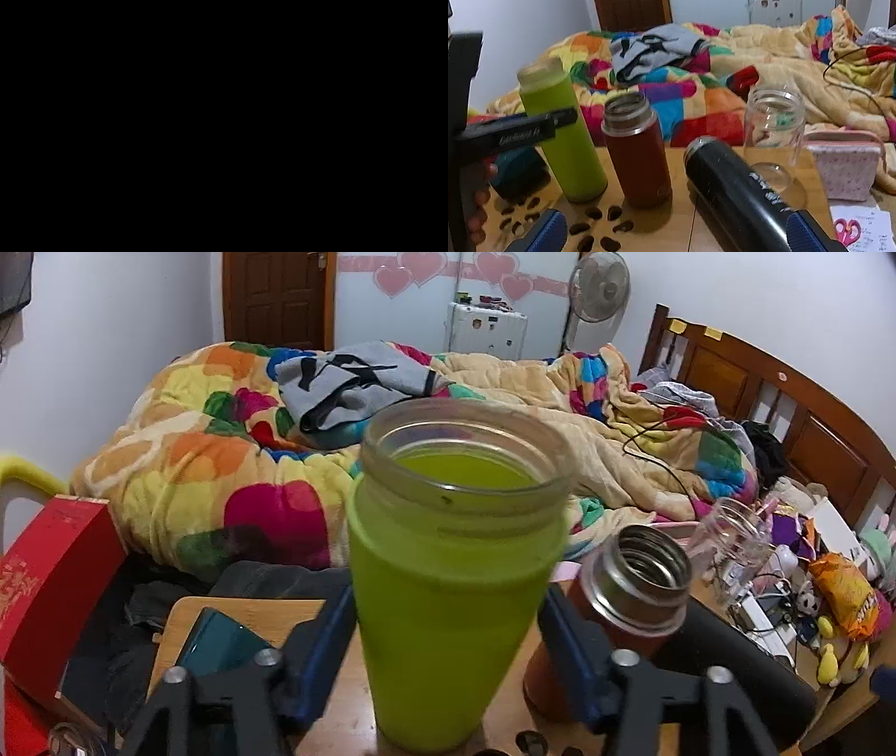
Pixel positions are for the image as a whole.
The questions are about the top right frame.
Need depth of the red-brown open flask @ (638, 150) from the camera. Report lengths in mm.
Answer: 257
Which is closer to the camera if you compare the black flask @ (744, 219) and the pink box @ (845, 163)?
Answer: black flask
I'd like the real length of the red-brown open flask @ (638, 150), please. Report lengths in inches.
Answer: 5.5
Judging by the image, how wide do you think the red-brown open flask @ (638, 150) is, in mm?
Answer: 59
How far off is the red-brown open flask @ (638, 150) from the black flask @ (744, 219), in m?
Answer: 0.120
